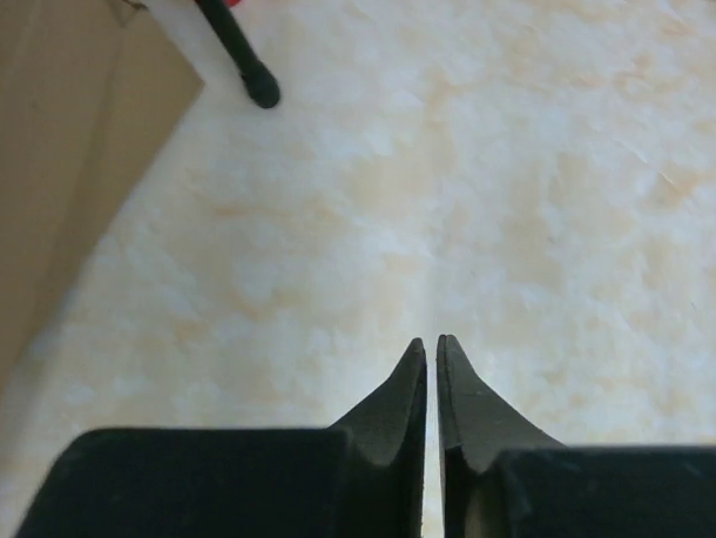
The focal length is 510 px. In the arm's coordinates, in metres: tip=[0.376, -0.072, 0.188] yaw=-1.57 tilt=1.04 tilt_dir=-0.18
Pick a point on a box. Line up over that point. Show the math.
Box: at (79, 88)
Where the gripper would land: (354, 351)
Offset right in the image ≈ -0.124 m
Offset up in the image ≈ 0.100 m
Image right, in the arm's axes = (cos(yaw), sin(yaw)) = (cos(-1.57), sin(-1.57)) = (0.001, -1.000)
Image up, in the arm's axes = (-sin(yaw), cos(yaw)) = (1.000, 0.001)
Move = offset right * image right + offset up * image up = -0.124 * (0.001, -1.000) + 0.100 * (1.000, 0.001) = (0.100, 0.124) m
New position = tip + move = (0.376, -0.072) + (0.100, 0.124) = (0.476, 0.052) m
Distance to move = sqrt(0.100^2 + 0.124^2) = 0.159 m
Lined up before moving (within 0.02 m)? 0.159 >= 0.02, so no
